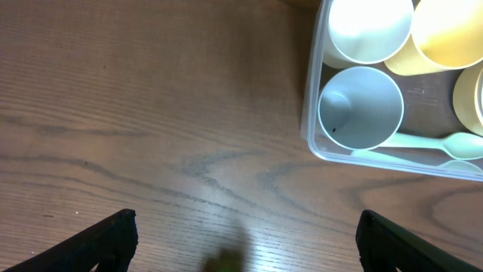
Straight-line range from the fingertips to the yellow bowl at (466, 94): 316 mm.
